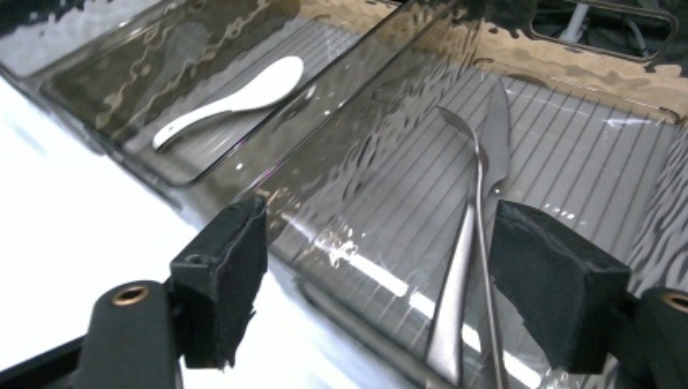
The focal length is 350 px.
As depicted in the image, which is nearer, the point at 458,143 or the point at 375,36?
the point at 375,36

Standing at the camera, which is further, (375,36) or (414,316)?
(375,36)

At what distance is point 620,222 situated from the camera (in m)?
0.20

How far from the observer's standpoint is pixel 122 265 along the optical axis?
224mm

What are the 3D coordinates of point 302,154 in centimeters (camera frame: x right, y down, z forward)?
(-2.1, -2.1, 18.4)

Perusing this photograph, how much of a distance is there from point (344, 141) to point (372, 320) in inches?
3.96

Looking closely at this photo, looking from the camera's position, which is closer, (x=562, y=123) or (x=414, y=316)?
(x=414, y=316)

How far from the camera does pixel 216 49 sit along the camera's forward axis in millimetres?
314

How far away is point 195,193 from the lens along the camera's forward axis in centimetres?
15.7

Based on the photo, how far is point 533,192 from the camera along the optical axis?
8.67 inches

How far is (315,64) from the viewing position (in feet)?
1.06

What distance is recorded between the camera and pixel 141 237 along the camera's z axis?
23.5cm

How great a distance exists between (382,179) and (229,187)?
4.28 inches

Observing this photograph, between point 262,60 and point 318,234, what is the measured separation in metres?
0.20

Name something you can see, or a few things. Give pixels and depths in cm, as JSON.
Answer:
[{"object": "slim metal fork", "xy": [461, 268], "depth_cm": 19.3}]

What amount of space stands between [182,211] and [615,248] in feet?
0.76

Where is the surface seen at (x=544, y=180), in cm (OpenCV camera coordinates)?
(12.9, -1.0, 22.4)

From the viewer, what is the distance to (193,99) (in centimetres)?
31.3
